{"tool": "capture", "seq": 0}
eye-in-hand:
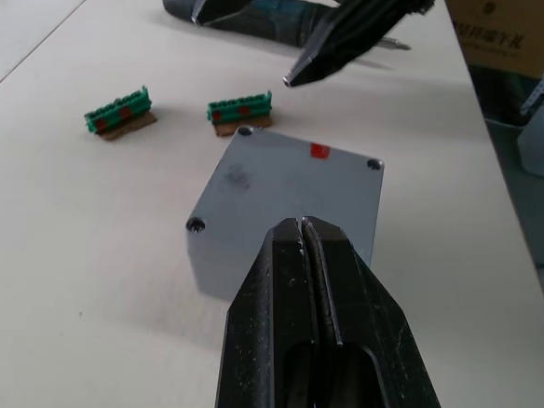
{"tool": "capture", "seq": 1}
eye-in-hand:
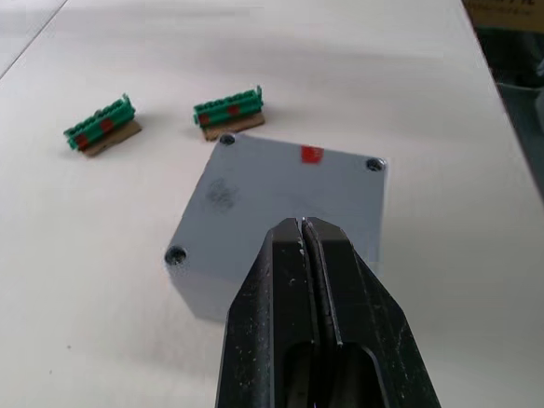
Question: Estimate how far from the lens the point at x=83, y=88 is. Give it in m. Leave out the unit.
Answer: 0.278

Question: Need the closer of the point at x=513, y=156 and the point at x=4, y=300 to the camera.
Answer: point at x=4, y=300

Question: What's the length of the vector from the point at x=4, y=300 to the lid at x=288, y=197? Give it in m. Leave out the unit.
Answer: 0.157

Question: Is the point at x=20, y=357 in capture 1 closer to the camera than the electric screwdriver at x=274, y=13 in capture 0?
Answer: Yes

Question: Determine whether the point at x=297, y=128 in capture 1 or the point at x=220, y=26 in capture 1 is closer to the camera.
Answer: point at x=297, y=128 in capture 1

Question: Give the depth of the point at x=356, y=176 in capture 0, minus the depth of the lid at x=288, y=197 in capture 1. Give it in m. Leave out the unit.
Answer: 0.025

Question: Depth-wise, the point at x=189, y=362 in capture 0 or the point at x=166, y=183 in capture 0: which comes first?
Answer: point at x=189, y=362 in capture 0

